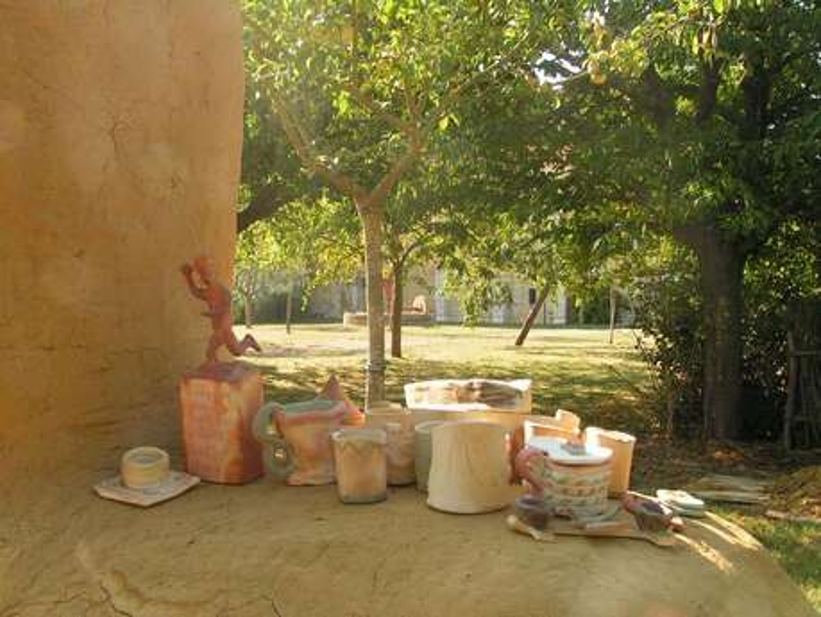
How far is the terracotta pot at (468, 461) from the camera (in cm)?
256.6
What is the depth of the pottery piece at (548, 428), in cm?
285.2
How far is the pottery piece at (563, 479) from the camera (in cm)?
244.7
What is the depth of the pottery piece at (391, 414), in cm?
306.0
